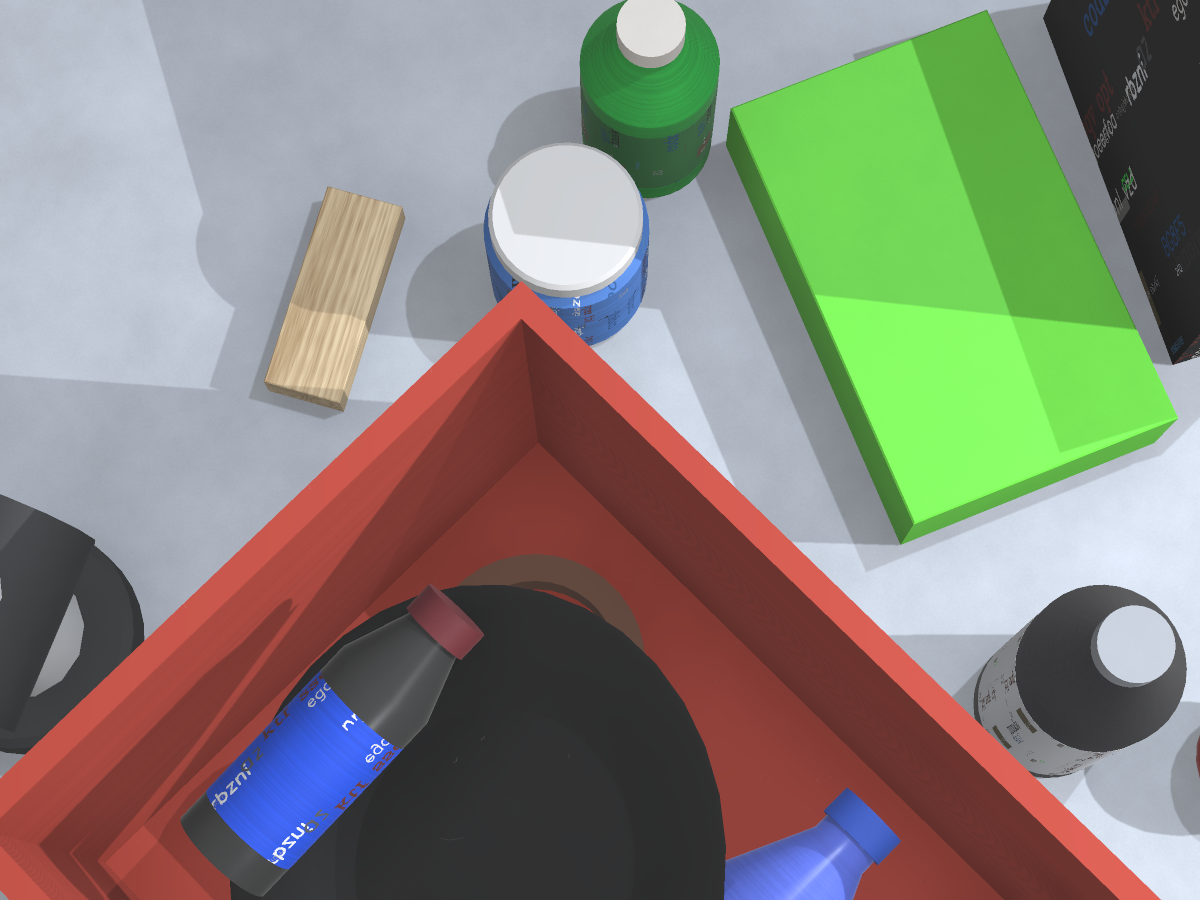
Tell me the distance between the camera and the bottle near (329, 744). (in m)
=> ~0.947 m
Give the depth of the box near (946, 276) relative to the camera. (in m)
=> ~1.126 m
I'd like the distance from the camera to the block near (335, 299). (in m)
=> ~1.160 m
What is the true 3D distance from point (161, 221) to the block near (335, 299), in m?
=> ~0.100 m
does the camera sit more than 2 m from the jar near (570, 237)
Reply YES or NO.
=> NO
Say the depth of point (1004, 91). (in m)
=> ~1.146 m
